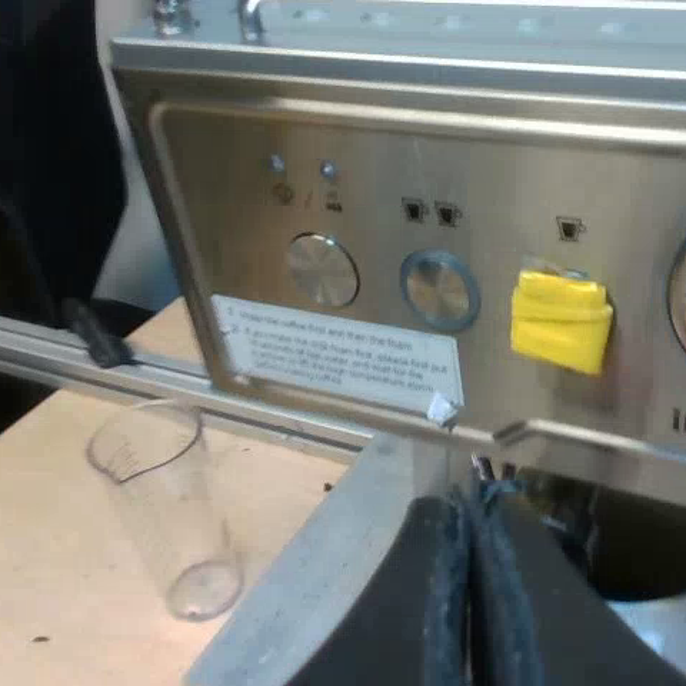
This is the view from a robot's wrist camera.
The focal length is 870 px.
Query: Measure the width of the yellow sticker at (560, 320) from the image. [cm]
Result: 2.2
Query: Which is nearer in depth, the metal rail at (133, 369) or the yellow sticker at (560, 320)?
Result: yellow sticker
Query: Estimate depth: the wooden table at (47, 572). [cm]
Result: 51.3
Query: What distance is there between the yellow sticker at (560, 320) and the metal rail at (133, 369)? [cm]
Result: 53.9
